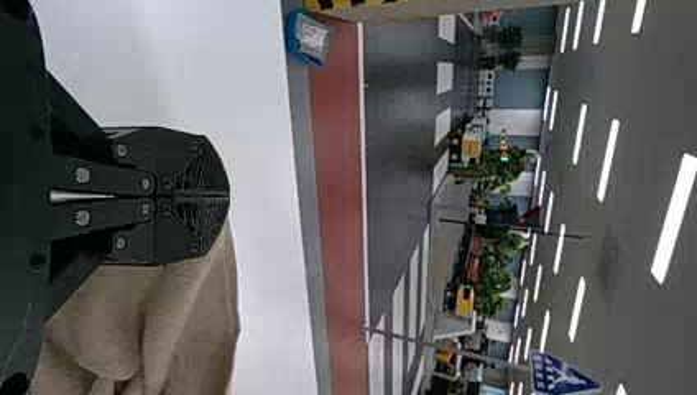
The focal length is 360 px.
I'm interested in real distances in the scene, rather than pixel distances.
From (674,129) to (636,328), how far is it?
7.185 feet

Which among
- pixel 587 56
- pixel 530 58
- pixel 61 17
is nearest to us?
pixel 61 17

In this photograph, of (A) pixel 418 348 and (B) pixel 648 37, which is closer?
(B) pixel 648 37

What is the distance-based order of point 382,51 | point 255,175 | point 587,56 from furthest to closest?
point 587,56 > point 382,51 > point 255,175

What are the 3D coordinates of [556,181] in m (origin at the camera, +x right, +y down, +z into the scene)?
(5.769, -0.393, 9.829)

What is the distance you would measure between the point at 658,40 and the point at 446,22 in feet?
10.91

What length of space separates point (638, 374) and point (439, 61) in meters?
5.14

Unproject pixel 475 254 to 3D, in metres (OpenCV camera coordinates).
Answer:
(4.535, 2.077, 12.676)

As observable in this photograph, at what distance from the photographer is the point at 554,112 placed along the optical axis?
1116.9 cm

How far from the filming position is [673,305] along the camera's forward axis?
325.5 cm

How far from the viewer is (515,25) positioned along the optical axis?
1289.4 centimetres

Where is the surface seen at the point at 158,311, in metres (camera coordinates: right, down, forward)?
(-0.167, 0.102, 0.310)

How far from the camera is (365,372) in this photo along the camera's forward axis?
3819 mm

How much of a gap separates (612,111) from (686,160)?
2.75 m

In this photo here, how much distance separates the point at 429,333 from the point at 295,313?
7.43m

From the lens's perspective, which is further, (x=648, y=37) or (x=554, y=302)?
(x=554, y=302)

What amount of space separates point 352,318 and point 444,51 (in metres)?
5.33

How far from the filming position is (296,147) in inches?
81.75

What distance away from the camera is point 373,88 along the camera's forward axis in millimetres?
3241

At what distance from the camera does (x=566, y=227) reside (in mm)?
8031

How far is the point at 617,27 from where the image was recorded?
5727 mm

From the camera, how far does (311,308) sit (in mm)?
2465

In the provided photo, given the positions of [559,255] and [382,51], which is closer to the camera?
[382,51]
